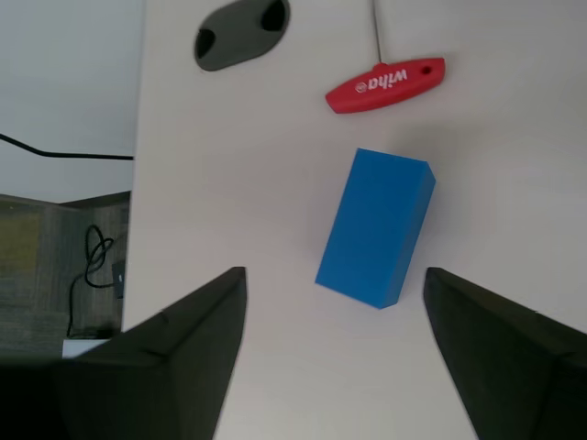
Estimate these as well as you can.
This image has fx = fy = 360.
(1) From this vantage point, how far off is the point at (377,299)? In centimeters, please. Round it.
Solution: around 20 centimeters
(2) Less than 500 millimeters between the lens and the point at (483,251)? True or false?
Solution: true
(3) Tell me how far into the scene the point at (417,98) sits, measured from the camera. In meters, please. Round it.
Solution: around 0.25 meters
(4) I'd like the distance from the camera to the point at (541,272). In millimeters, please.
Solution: around 198 millimeters
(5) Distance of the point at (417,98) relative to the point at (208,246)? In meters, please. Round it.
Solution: around 0.20 meters
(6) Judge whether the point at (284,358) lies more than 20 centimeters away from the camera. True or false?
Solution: true
